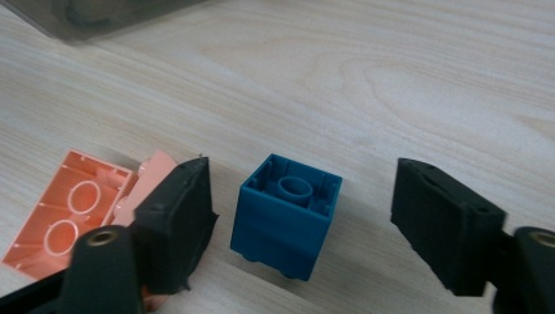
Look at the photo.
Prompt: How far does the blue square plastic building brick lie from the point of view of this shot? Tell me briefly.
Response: The camera is 3.2 inches from the blue square plastic building brick.

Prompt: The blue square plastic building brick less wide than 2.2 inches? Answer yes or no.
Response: Yes

